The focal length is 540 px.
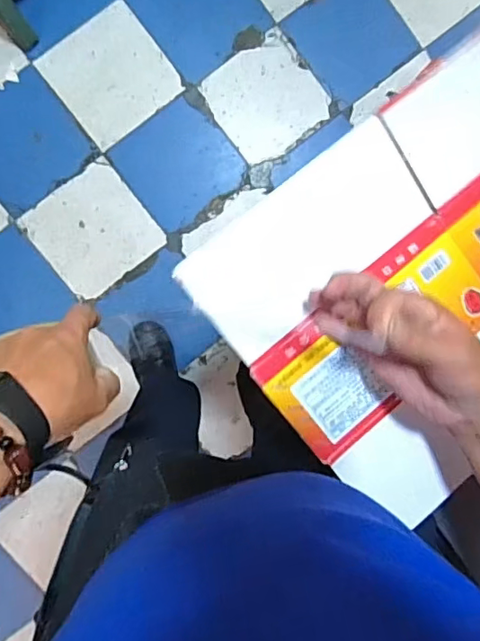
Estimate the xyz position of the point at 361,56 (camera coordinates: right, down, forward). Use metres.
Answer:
(0.285, -0.621, 1.200)

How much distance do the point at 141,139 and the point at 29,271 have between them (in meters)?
0.39

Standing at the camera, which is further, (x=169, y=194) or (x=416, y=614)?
(x=169, y=194)

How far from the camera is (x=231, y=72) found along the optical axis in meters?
1.20

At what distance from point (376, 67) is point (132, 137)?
58.7 cm

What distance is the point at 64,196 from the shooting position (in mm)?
1239

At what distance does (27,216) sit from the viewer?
124.2 centimetres

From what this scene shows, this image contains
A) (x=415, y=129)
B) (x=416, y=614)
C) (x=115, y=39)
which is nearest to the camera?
(x=416, y=614)

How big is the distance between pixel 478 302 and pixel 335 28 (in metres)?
0.99

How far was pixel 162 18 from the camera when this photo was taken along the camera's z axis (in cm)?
118.1

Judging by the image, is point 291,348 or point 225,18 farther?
point 225,18

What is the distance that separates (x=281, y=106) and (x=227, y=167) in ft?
0.62

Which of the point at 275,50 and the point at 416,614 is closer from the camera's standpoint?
the point at 416,614

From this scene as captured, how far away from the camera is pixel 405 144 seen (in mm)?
429

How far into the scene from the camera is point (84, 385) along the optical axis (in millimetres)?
387

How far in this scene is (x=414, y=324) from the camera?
367 millimetres

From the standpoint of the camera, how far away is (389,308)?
13.66 inches

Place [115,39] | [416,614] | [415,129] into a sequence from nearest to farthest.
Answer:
[416,614]
[415,129]
[115,39]

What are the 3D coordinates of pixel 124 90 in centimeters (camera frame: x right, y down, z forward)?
(-25.6, -51.7, 120.0)

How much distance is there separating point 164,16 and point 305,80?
1.127 ft

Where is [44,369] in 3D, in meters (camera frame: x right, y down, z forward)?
(-0.125, 0.030, 0.370)

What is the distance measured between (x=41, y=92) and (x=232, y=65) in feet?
1.39

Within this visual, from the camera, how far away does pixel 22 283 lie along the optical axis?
1.25m
